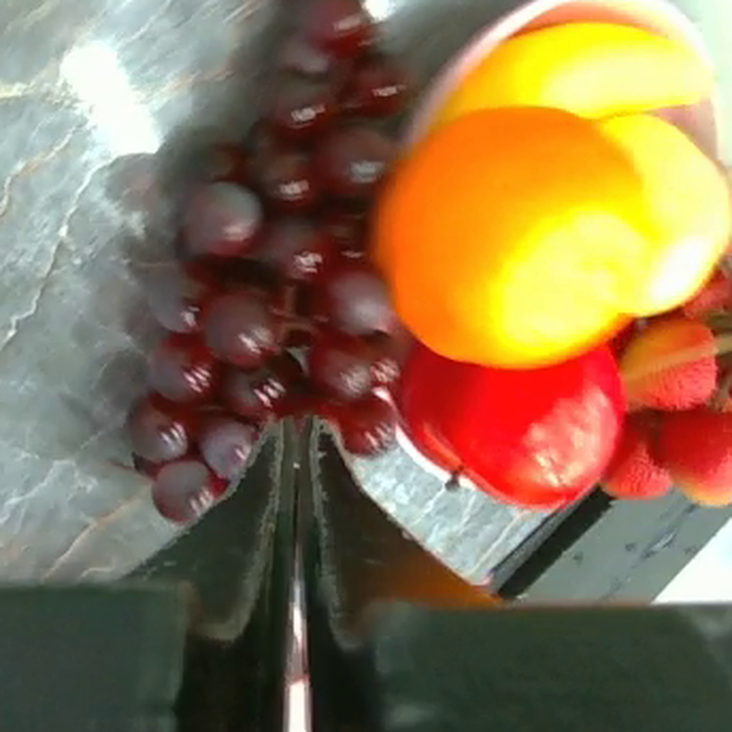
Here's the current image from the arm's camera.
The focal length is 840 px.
To move the orange at column 513, row 235 away from the middle of the image, do I slide it left or right?
=> Right.
In a left-to-right scan of the image, is the red apple at column 533, row 435 met after or before the midpoint?
=> After.
If you crop this photo from the top edge downward, is the red apple at column 533, row 435 the last of the two to be cut away, compared with the orange at column 513, row 235?
=> Yes.
